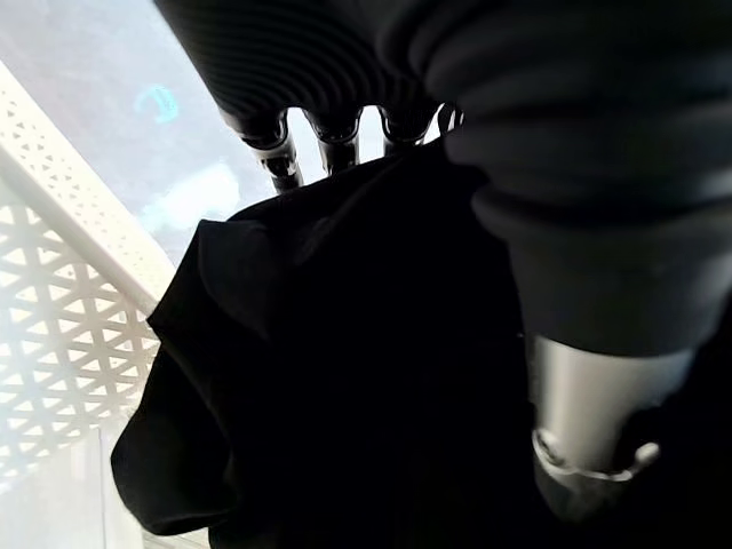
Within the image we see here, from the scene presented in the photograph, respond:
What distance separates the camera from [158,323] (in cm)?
13.1

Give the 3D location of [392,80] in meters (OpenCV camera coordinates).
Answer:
(0.004, -0.050, 0.083)

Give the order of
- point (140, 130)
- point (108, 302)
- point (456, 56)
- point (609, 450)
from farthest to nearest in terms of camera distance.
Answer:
point (140, 130) → point (108, 302) → point (609, 450) → point (456, 56)

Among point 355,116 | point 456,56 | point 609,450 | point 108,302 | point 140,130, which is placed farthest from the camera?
point 140,130

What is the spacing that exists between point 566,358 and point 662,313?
1.7 cm

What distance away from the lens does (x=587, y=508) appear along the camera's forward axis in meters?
0.085

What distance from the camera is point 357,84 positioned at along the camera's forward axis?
84 millimetres

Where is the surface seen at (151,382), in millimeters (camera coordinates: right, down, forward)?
(-86, 33, 138)

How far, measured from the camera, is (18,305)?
0.531 feet

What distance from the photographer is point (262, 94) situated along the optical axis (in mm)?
89

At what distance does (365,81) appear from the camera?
0.083m

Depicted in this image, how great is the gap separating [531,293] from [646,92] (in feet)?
0.113

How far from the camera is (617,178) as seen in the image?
0.048 m

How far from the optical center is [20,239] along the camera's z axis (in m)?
0.150

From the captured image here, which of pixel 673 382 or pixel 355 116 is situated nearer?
pixel 673 382

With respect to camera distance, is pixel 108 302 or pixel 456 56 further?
pixel 108 302

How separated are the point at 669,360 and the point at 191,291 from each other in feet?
0.447

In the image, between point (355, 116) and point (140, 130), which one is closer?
point (355, 116)

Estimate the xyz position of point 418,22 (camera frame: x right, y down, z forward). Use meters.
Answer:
(0.006, -0.041, 0.053)

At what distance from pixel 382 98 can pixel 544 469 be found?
9.8 cm

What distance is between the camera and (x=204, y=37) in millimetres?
73

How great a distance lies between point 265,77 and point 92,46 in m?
0.512

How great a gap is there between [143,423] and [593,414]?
0.147 meters
